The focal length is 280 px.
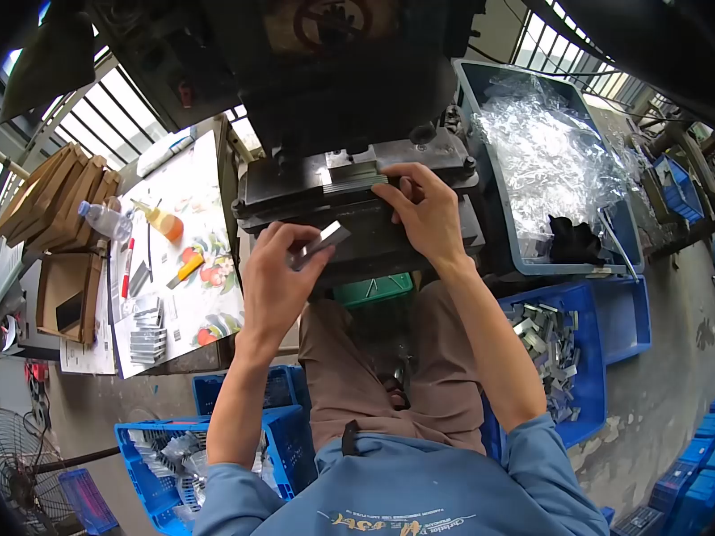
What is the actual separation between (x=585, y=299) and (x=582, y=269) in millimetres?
516

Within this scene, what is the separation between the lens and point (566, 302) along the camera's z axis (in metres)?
0.797

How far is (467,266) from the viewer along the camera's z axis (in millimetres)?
298

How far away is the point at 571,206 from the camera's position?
427 millimetres

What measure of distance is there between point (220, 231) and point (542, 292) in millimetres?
961

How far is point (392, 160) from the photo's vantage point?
13.25 inches

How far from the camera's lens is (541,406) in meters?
0.251

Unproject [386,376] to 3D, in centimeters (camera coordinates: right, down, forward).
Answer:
(10.5, 39.2, 93.5)

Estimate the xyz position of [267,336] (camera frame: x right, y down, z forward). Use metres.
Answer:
(-0.090, 0.067, 0.258)

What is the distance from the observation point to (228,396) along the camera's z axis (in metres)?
0.263

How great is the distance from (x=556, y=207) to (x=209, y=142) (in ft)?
2.474

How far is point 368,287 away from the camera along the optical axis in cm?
107.4

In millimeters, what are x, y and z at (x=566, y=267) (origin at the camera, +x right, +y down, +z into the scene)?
(380, -7, 396)

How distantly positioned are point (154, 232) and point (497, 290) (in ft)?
3.479

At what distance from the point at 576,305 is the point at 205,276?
1.127 meters

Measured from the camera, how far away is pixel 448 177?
1.157 feet

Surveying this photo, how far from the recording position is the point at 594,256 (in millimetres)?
413
